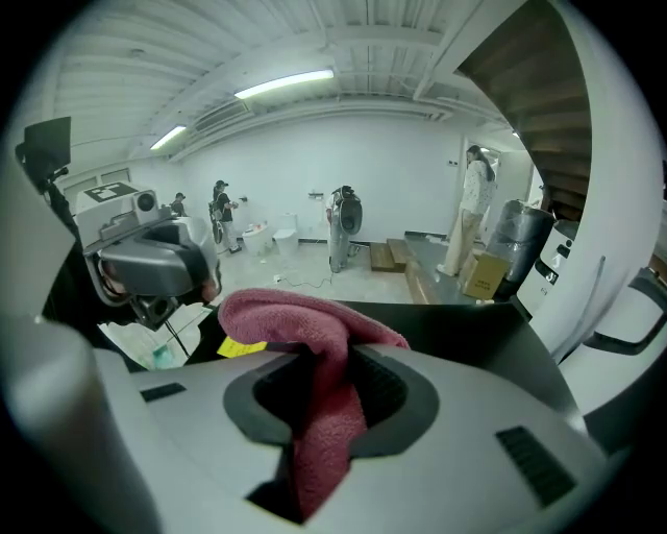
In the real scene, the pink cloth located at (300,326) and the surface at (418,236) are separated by 356 centimetres, point to point.
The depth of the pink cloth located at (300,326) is 9 centimetres.
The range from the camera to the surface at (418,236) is 304 centimetres.
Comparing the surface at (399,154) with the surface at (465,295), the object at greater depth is the surface at (399,154).
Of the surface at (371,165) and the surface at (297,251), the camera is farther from the surface at (297,251).
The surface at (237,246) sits 340 centimetres from the camera.
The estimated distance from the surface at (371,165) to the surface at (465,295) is 257 centimetres.
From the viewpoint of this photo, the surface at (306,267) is 284 centimetres away.
